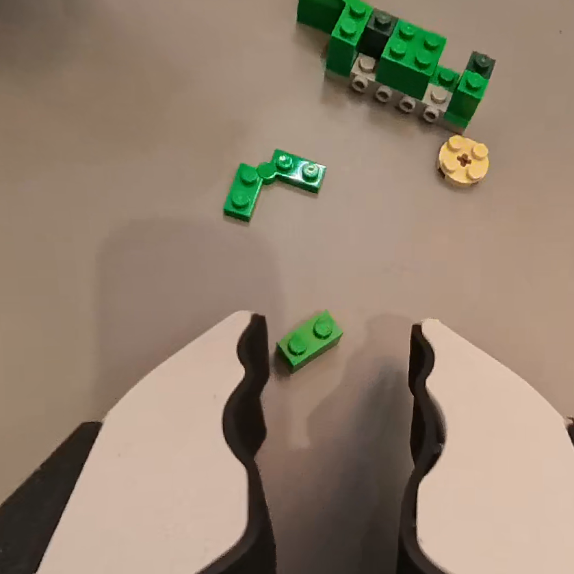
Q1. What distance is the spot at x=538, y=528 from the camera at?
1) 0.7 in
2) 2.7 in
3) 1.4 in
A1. 2

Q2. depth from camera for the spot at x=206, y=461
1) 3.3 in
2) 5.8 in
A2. 1

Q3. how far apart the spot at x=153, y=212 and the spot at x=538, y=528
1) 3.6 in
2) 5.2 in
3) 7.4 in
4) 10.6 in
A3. 2

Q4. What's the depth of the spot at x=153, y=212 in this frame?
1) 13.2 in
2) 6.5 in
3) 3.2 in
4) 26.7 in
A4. 2

